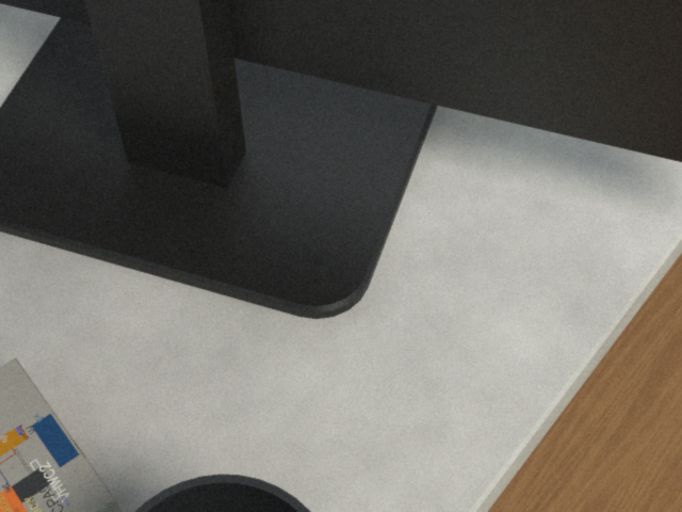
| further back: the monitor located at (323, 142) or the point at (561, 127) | the monitor located at (323, 142) |
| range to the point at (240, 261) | 52.3 cm |
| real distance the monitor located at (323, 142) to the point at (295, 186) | 3.1 cm |
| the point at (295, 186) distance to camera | 54.8 cm |
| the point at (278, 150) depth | 56.2 cm |
